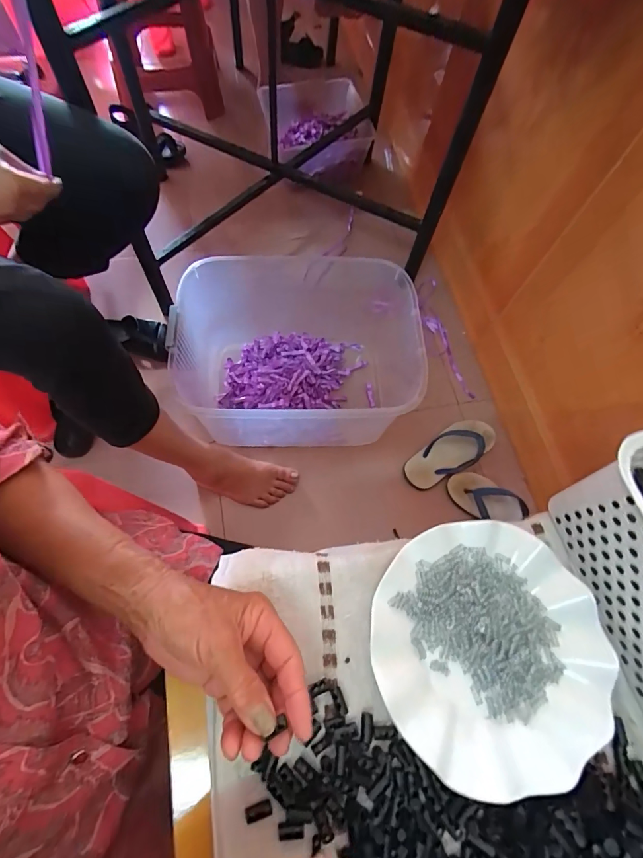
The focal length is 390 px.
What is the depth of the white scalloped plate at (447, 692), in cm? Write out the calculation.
Edge pixels: (494, 520), (494, 804)
Actual size ≈ 22.7 cm
Size in the image = 804 - 520 = 284 px
Distance from the camera = focal length * actual size / size in the image = 390 * 22.7 / 284 = 31.2 cm
